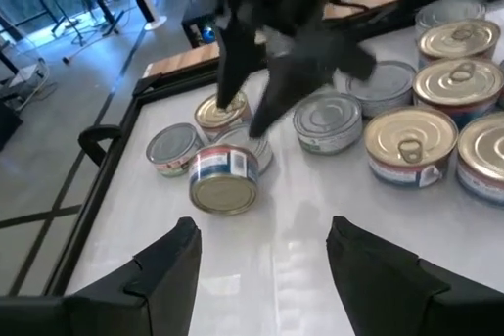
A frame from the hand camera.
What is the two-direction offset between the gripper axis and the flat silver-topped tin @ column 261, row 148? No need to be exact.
3 cm to the right, 5 cm down
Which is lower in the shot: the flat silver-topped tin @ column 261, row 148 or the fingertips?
the fingertips
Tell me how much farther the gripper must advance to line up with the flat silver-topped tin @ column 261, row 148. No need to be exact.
32 cm
